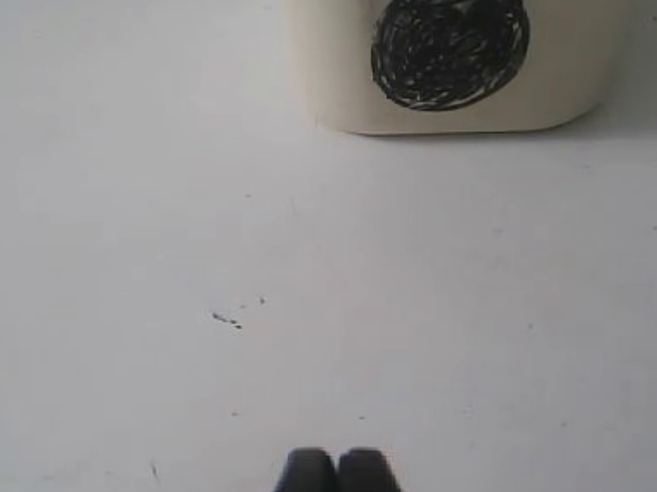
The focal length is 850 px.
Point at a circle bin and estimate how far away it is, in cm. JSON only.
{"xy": [439, 18], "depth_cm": 34.8}
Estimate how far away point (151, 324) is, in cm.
31.9
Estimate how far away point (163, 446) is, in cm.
27.7
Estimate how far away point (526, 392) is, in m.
0.29
